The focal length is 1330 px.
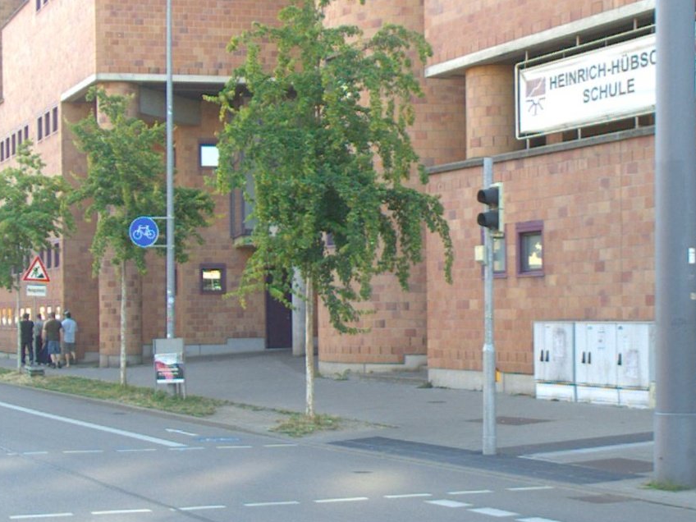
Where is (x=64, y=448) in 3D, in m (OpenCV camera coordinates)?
(-4.16, 2.63, 19.45)

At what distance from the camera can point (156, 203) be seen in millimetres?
28568

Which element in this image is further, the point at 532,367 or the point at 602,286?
the point at 532,367

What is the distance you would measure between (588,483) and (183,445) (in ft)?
26.0

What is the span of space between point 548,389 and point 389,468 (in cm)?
846

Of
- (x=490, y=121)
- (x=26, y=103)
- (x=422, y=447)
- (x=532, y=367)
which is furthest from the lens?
(x=26, y=103)

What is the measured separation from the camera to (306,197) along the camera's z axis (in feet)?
64.4

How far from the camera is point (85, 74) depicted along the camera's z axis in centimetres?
4172

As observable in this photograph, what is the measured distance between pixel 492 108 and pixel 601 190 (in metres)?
4.43

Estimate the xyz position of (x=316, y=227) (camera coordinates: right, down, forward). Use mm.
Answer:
(-481, -480, 20134)

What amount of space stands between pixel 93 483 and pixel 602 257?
11.7m

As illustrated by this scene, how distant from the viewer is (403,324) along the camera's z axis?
3128cm

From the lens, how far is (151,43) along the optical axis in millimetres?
41131

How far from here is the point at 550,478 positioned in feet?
47.7

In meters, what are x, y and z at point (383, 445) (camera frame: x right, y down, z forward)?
(0.52, 2.55, 19.10)

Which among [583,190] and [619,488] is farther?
[583,190]

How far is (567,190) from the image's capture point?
2461 centimetres

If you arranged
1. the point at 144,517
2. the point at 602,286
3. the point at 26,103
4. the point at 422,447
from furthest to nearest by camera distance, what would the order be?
1. the point at 26,103
2. the point at 602,286
3. the point at 422,447
4. the point at 144,517

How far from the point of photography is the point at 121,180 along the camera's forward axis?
2896 centimetres

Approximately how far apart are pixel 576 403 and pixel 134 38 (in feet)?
72.9

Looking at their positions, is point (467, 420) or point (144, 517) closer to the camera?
point (144, 517)

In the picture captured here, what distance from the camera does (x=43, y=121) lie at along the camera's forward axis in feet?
155

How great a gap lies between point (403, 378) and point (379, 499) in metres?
18.2
